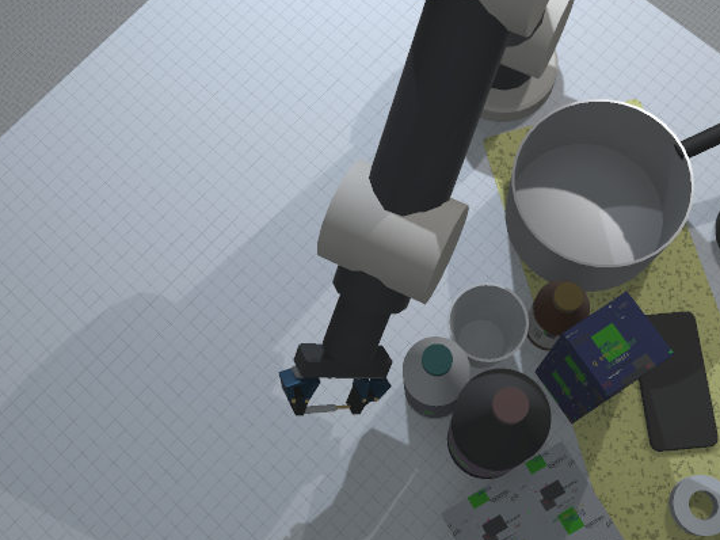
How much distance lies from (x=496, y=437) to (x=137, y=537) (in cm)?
48.3

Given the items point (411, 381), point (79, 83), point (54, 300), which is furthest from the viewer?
point (79, 83)

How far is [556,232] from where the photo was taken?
110.7 centimetres

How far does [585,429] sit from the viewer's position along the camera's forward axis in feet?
3.43

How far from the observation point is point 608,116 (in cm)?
106.1

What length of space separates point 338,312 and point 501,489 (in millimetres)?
290

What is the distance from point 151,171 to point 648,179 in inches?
24.69

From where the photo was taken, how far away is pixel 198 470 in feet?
3.48

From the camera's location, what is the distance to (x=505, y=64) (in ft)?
3.44

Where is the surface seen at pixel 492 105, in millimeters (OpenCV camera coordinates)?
(165, -205, 1126)

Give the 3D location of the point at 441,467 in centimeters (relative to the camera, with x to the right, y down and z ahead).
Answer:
(9.4, 22.7, 104.4)

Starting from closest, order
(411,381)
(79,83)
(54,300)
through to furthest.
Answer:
(411,381) → (54,300) → (79,83)

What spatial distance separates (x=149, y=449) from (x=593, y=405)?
0.51 meters

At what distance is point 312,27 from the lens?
1212 mm

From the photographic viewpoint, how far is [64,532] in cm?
105.1

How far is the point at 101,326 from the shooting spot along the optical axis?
3.662ft

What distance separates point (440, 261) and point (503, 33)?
21.0 centimetres

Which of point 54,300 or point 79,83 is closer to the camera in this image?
point 54,300

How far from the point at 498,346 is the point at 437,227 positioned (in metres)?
0.29

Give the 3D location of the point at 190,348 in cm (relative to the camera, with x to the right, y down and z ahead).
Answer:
(-20.5, 9.4, 110.2)

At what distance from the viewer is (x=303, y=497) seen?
1.04m

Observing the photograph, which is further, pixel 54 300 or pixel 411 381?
pixel 54 300
